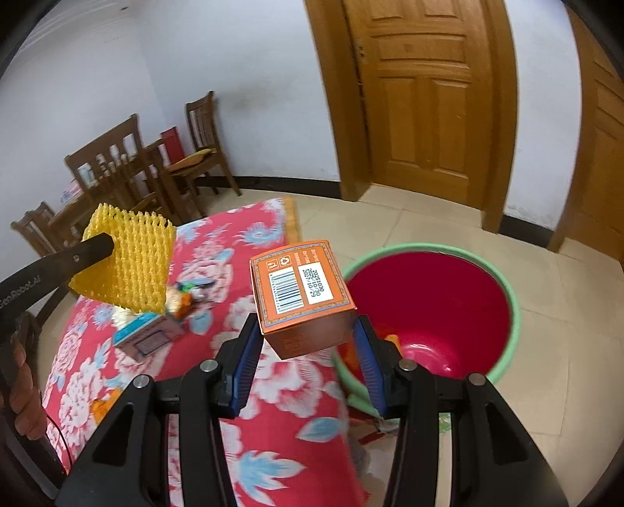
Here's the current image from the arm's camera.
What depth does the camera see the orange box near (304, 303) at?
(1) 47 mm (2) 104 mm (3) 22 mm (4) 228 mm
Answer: 2
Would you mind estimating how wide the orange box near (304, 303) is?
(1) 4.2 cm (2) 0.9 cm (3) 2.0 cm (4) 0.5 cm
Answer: 1
